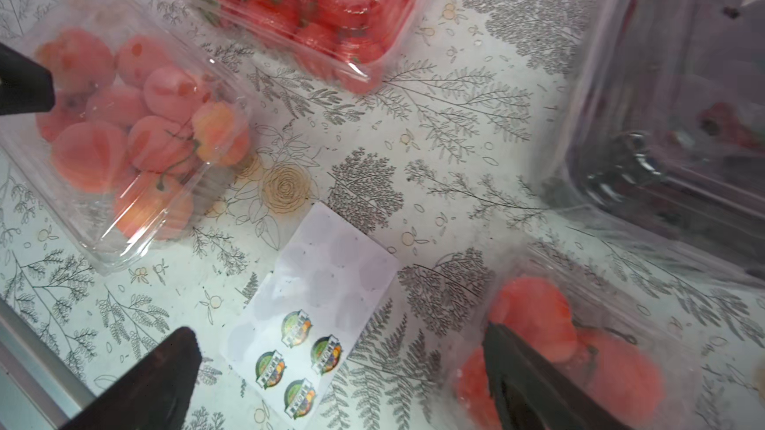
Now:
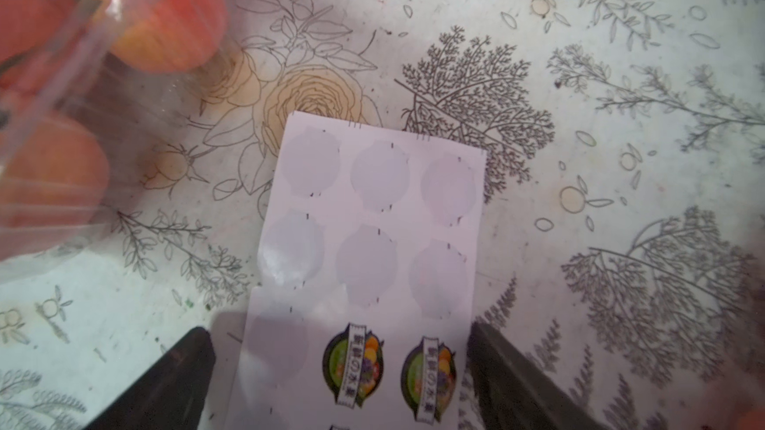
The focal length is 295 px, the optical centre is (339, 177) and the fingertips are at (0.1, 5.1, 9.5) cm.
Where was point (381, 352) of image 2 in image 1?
[309, 330]
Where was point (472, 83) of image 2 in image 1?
[365, 176]
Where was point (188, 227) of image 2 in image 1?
[223, 236]
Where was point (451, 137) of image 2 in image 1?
[351, 203]
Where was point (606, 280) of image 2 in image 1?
[419, 281]
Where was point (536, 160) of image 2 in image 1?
[392, 217]
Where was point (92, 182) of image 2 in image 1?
[187, 212]
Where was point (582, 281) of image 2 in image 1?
[407, 280]
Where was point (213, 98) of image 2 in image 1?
[241, 176]
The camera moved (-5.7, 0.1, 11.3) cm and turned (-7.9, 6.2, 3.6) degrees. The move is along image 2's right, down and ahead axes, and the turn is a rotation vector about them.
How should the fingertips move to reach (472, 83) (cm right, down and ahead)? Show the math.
In image 1: (365, 176)
Lens distortion: small
Corrected for the turn = (365, 176) rotated by (7.9, -6.2, -3.6) degrees = (332, 134)
Parallax in x = 332 - 472 = -140 px
Pixels from centre = 332 - 339 = -7 px
Depth = (focal length · move right - pixels from centre · move ahead) / parallax = (295 · (-5.7) - (-7) · 11.3) / (-140) = (-1681.5 - (-79.1)) / (-140) = -1602.4 / (-140) = 11.4 cm
Right of the camera ≈ 5.2 cm
Down from the camera ≈ -3.4 cm
Offset = (right, down, depth) - fingertips = (5.2, -3.4, 11.4) - (0.1, 5.1, 9.5) = (5.1, -8.5, 1.9) cm
If I closed now, would that point be between the fingertips? no
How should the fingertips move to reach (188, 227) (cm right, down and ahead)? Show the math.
In image 1: (223, 236)
Lens distortion: small, but non-square pixels can throw off triangulation
Depth by eye ≈ 10.5 cm
Right of the camera = (x - centre x) · depth / focal length = (188 - 339) · 10.5 / 295 = -5.4 cm
Down from the camera = (y - centre y) · depth / focal length = (227 - 177) · 10.5 / 295 = 1.8 cm
Offset = (right, down, depth) - fingertips = (-5.4, 1.8, 10.5) - (0.1, 5.1, 9.5) = (-5.5, -3.3, 1.0) cm
If I closed now, would that point be between the fingertips? no
